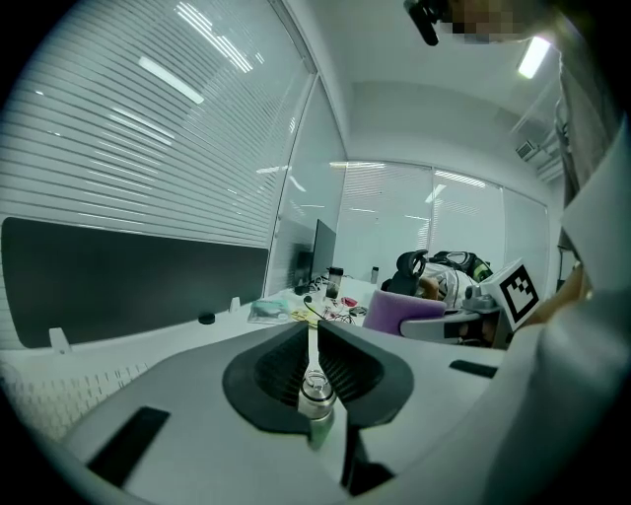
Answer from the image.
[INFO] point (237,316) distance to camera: 48.6 cm.
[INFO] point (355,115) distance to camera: 193.2 cm.
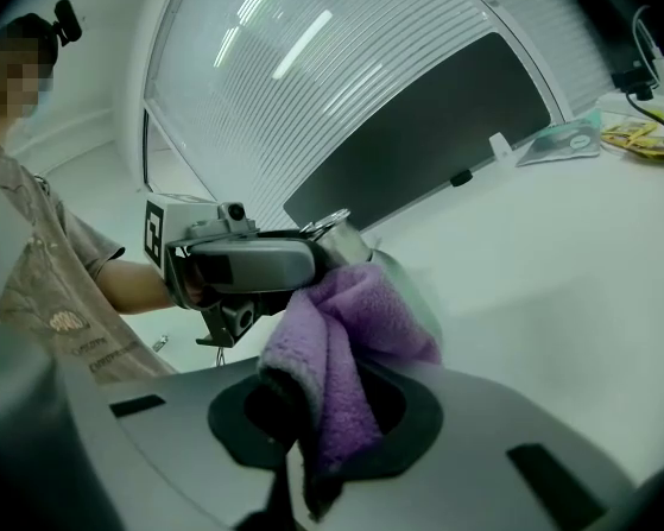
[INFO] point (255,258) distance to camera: 9.3 cm.
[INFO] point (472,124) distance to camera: 27.5 cm.
